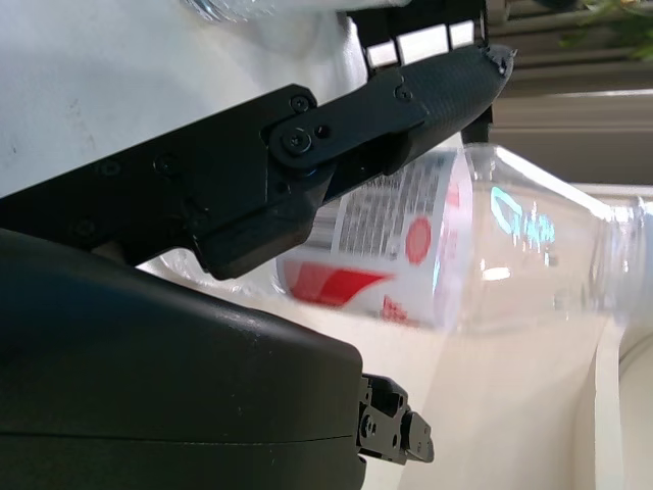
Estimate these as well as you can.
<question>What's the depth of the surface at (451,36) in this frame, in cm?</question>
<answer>~24.8 centimeters.</answer>
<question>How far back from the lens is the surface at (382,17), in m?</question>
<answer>~0.241 meters.</answer>
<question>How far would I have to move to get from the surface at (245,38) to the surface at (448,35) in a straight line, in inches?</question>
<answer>~5.4 inches.</answer>
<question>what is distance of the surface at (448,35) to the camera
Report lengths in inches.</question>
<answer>~9.8 inches.</answer>
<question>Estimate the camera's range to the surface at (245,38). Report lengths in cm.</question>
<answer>~17.7 centimeters.</answer>
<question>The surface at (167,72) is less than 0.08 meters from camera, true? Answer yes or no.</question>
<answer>No.</answer>
